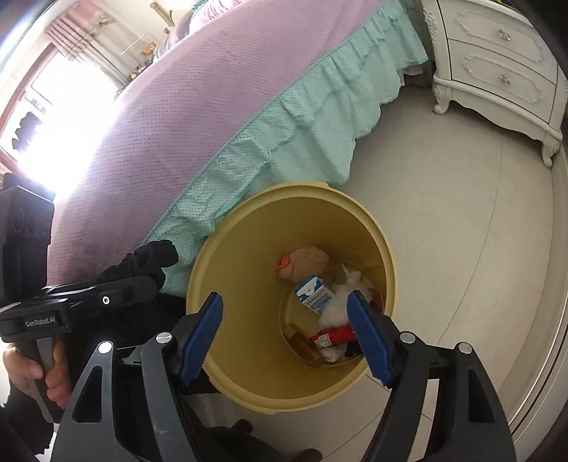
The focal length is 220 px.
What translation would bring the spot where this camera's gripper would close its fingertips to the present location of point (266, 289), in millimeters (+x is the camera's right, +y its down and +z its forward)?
(-36, 73, 329)

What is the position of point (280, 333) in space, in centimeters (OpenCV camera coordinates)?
(-0.5, 21.7, 46.5)

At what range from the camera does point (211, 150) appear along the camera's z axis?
265mm

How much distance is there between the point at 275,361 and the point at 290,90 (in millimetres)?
468

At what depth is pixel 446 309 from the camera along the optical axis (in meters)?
0.344

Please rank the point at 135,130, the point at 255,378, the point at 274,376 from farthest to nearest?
1. the point at 274,376
2. the point at 255,378
3. the point at 135,130

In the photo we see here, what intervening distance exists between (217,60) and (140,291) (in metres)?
0.273

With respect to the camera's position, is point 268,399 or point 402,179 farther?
point 402,179

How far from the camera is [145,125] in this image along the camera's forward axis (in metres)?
0.191

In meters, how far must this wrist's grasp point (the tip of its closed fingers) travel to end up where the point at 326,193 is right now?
0.176

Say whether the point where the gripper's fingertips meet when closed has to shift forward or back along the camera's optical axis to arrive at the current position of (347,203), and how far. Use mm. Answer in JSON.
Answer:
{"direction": "forward", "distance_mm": 119}

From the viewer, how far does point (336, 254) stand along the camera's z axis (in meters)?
0.432

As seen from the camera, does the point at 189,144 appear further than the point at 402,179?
No

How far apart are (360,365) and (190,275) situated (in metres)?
0.296

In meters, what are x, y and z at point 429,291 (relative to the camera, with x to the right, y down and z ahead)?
(0.311, 0.113, 0.379)

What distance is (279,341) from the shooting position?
0.441m

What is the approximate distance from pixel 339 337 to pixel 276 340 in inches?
5.51

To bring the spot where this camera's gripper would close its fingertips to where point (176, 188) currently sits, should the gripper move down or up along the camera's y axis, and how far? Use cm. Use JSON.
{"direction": "up", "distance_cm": 10.4}

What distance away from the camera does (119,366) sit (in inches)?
2.16

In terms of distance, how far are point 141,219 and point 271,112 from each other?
24.2 centimetres

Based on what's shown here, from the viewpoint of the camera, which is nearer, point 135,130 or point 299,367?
point 135,130

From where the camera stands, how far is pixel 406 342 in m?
0.069

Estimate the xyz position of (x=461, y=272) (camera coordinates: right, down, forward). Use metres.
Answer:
(0.391, 0.073, 0.355)

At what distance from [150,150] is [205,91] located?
3.86 inches

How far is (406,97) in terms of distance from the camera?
0.607 meters

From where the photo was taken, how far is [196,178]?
0.896ft

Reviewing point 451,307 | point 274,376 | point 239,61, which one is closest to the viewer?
point 239,61
